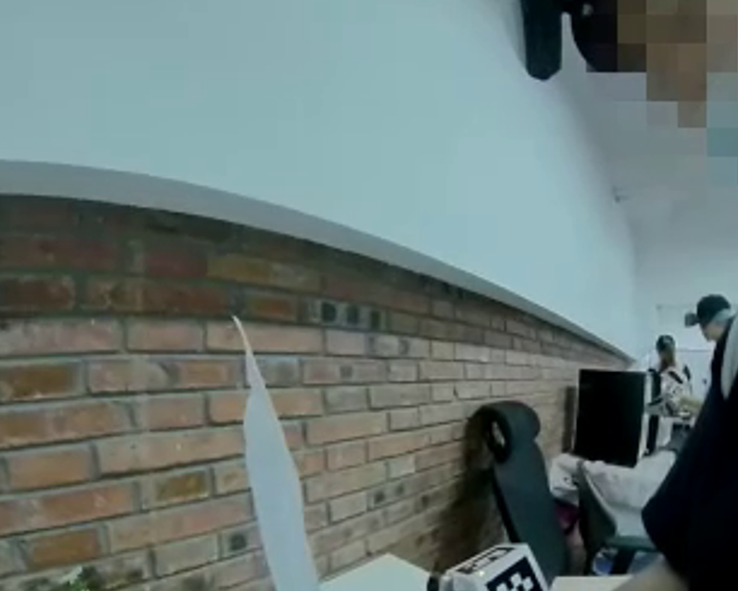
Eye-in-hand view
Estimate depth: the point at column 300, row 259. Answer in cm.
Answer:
69.0
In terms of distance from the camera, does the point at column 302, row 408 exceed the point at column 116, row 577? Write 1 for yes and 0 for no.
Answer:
1
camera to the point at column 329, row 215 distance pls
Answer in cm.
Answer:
55.6
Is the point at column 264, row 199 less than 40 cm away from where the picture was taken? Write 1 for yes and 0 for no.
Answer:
0
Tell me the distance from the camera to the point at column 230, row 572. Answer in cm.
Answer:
45.9
